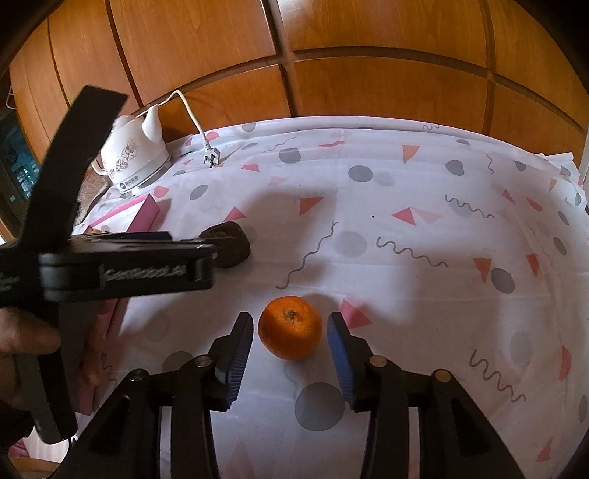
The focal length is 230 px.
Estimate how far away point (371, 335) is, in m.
0.139
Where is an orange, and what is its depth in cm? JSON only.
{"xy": [289, 325], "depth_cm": 12.2}
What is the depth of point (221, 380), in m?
0.071
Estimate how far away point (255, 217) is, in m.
0.239
